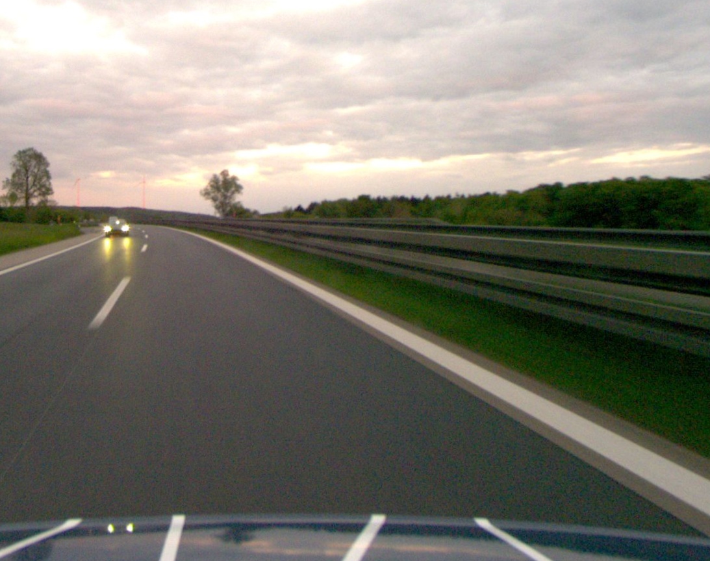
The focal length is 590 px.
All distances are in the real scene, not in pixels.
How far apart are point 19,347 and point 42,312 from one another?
2.74 m

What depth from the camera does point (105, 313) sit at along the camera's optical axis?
372 inches

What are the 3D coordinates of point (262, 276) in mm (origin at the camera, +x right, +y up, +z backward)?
(-2427, 80, -15306)

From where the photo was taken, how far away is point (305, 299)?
11316 mm

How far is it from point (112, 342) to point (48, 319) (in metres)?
2.32

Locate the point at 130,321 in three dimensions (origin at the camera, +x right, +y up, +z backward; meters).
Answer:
(-3.54, -0.70, -8.96)

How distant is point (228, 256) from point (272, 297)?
422 inches

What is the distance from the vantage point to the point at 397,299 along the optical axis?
10.8m

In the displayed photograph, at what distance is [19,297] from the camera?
11.2 metres

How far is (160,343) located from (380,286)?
581 centimetres

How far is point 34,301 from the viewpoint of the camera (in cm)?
1068

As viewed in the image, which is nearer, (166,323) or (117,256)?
(166,323)

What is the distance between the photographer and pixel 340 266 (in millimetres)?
15525

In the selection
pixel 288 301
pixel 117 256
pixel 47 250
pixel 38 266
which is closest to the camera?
pixel 288 301

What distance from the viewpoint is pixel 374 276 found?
11.4 m

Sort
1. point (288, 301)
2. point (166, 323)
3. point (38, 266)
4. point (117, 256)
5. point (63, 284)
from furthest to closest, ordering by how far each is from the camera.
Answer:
point (117, 256)
point (38, 266)
point (63, 284)
point (288, 301)
point (166, 323)

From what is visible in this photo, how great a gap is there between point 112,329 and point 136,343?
1.08 metres

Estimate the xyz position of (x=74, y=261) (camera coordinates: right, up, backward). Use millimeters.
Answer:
(-10364, 572, -20314)

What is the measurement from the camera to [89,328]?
8366 mm

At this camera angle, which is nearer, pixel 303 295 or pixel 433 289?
pixel 433 289

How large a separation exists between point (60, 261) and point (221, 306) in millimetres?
13010

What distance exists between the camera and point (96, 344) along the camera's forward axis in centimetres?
724

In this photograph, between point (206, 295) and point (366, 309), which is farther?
point (206, 295)
